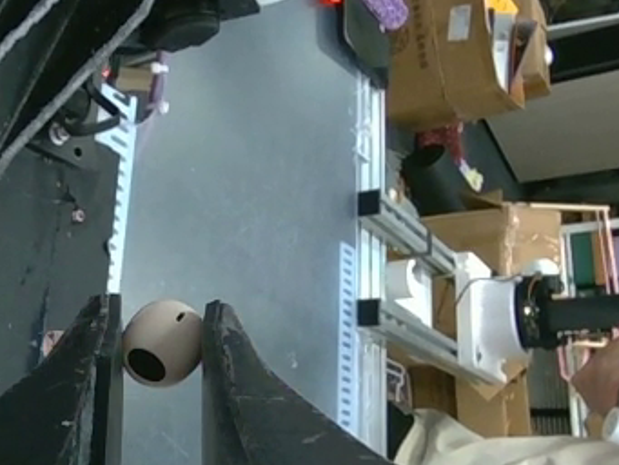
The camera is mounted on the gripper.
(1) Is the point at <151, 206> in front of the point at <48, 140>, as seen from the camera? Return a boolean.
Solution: false
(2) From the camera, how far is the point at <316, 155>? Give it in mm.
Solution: 833 mm
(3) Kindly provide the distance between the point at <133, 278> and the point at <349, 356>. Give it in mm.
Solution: 349 mm
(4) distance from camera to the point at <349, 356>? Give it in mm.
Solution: 828 mm
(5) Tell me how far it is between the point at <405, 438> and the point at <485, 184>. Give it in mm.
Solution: 3712 mm
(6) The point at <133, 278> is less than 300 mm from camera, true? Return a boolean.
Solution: false
